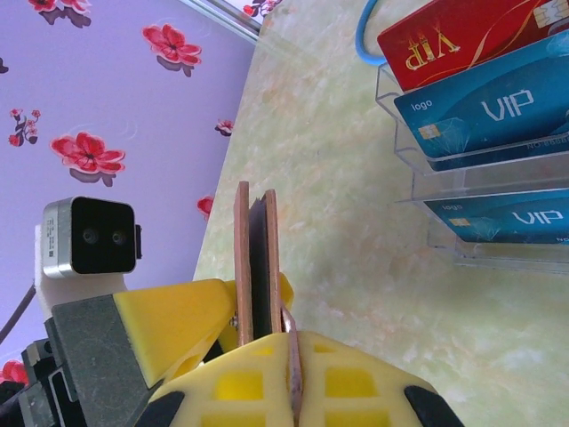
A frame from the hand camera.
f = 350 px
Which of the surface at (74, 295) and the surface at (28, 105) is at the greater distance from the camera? The surface at (28, 105)
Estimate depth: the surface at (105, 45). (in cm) 63.4cm
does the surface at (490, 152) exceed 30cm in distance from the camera No
